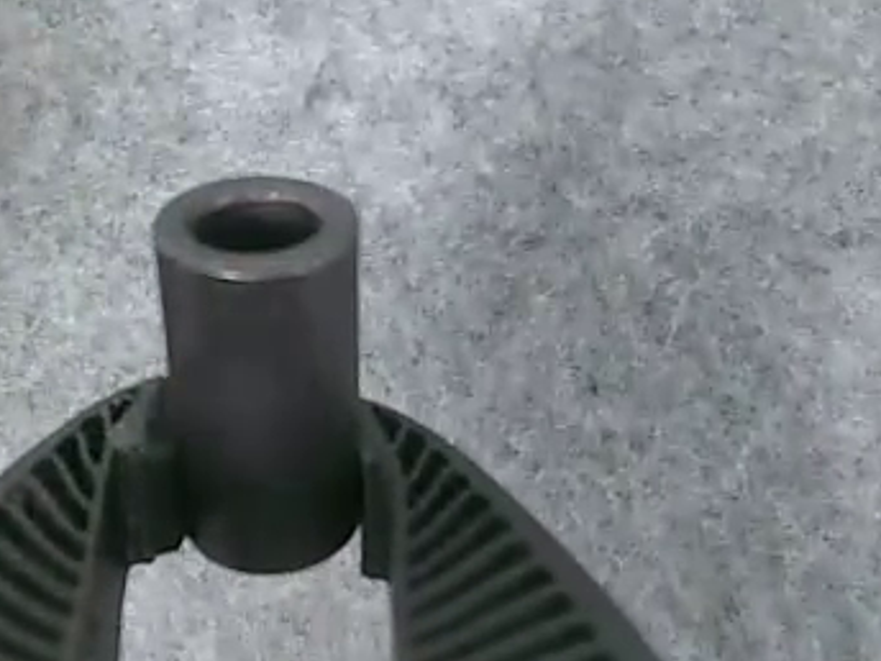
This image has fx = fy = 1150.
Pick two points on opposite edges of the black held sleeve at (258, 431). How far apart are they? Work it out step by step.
True size ≈ 4.1 cm
Edge pixels: (255, 175), (261, 572)
Size in the image = √((261 - 255)² + (572 - 175)²) = 397 px
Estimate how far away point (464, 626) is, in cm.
9.4
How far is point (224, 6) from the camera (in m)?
0.255
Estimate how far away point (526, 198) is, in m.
0.235
